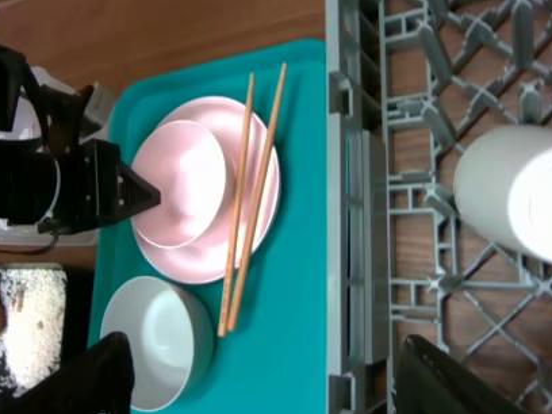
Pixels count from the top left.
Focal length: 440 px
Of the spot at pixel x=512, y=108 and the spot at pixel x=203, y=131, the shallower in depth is the spot at pixel x=512, y=108.
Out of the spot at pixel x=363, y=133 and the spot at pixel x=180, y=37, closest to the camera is the spot at pixel x=363, y=133.
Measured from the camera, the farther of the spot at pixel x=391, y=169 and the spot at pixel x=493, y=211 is the spot at pixel x=391, y=169.
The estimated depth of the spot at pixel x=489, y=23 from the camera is 323 mm.
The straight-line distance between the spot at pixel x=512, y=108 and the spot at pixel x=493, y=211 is 134 mm.
